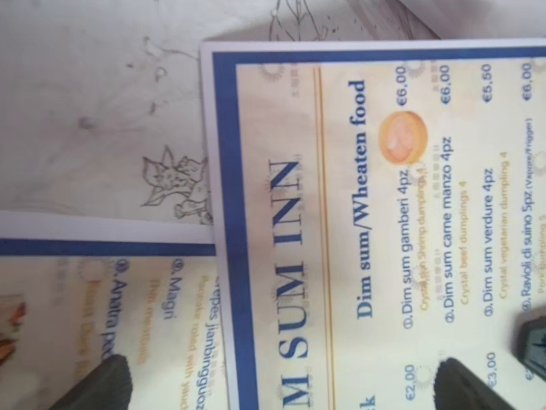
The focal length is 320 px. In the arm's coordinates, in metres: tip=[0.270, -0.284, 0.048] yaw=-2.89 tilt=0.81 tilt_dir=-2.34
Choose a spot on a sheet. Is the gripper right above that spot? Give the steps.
Sheet: pixel (407, 179)
Where the gripper would land: (222, 331)
Offset right in the image: about 0.057 m
Offset up in the image: about 0.053 m
Image right, in the arm's axes = (cos(yaw), sin(yaw)) = (cos(-2.89), sin(-2.89)) = (-0.969, -0.249)
Image up, in the arm's axes = (-sin(yaw), cos(yaw)) = (0.249, -0.969)
Move = offset right * image right + offset up * image up = 0.057 * (-0.969, -0.249) + 0.053 * (0.249, -0.969) = (-0.042, -0.066) m
New position = tip + move = (0.270, -0.284) + (-0.042, -0.066) = (0.228, -0.350) m
Distance to move = sqrt((-0.042)^2 + (-0.066)^2) = 0.078 m
Lined up (within 0.02 m)? 0.078 >= 0.02, so no
